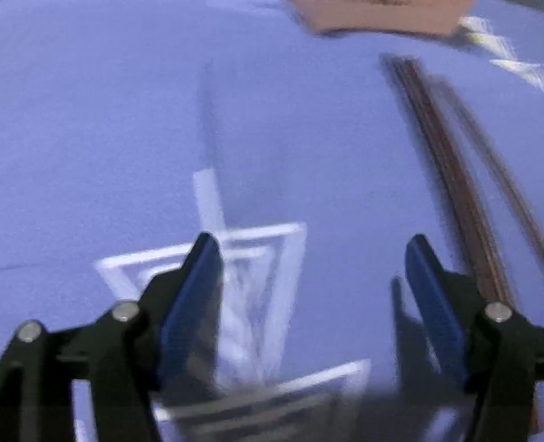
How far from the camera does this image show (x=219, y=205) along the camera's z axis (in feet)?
0.49

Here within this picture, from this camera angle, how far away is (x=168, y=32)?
20.0 cm

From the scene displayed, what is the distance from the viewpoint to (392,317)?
0.14 m

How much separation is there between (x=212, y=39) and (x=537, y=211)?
0.23 meters

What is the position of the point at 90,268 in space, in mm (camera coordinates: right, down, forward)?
(-73, 22, 129)

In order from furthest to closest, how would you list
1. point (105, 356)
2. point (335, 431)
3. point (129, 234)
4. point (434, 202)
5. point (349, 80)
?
point (349, 80) → point (434, 202) → point (129, 234) → point (335, 431) → point (105, 356)

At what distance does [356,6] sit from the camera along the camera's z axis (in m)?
0.21

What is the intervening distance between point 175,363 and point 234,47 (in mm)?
186

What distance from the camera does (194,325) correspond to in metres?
0.10

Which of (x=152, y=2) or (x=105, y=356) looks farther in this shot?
(x=152, y=2)

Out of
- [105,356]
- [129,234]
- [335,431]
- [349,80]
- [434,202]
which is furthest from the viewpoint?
[349,80]

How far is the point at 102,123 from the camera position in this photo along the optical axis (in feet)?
0.53

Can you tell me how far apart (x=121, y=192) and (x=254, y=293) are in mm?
71

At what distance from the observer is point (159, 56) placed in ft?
0.61

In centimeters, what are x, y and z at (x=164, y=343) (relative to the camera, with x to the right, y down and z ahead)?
(-2.5, 2.9, 7.7)

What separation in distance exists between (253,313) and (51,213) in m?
0.10

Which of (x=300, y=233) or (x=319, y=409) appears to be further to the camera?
(x=300, y=233)

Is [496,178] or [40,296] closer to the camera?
[40,296]

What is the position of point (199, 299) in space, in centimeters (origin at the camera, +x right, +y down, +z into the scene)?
(-2.2, 2.4, 10.2)

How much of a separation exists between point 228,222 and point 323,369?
7.0cm

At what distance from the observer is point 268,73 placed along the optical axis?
0.19 metres

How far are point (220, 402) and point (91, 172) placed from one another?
0.364 feet

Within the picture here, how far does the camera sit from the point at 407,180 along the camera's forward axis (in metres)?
0.17
